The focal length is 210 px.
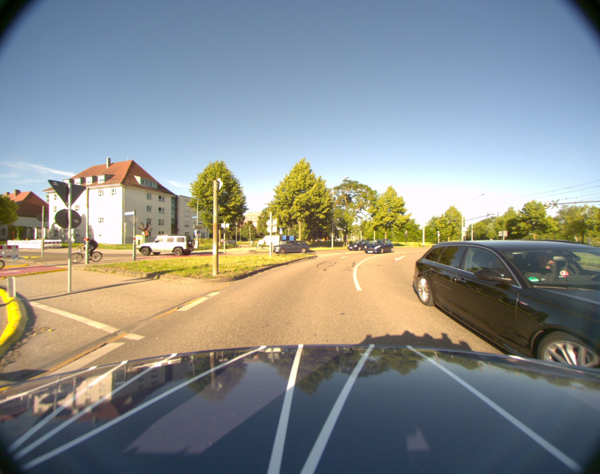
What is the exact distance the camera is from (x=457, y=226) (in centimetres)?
5178

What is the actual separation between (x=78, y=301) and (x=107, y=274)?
4.51 m

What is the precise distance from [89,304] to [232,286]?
369cm

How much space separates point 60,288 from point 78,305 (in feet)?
10.3

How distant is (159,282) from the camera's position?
7.94 m

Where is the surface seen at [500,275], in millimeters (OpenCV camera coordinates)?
(3755, 680, 3969)

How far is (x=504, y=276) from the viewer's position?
12.5ft

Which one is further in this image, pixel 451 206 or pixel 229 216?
pixel 451 206

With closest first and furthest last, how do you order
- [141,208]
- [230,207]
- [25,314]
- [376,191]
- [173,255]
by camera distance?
[25,314] < [173,255] < [230,207] < [376,191] < [141,208]

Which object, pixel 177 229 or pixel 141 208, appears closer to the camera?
pixel 141 208

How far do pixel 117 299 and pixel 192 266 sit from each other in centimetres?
538

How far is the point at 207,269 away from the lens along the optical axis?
10.0 meters

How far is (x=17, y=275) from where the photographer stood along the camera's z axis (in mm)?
9821

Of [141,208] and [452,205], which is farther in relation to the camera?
[452,205]

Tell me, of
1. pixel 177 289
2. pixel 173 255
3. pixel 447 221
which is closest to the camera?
pixel 177 289

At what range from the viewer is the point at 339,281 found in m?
8.52

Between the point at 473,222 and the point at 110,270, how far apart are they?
2129 inches

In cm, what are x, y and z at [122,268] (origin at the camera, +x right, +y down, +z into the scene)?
(-876, 144, 1035)

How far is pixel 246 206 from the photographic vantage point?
30492 mm

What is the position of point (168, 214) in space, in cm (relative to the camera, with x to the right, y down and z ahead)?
(-3134, -584, 4974)

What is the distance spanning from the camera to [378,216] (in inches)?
1557

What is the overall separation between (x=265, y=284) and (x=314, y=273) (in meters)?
3.88

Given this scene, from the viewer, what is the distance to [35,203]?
191ft
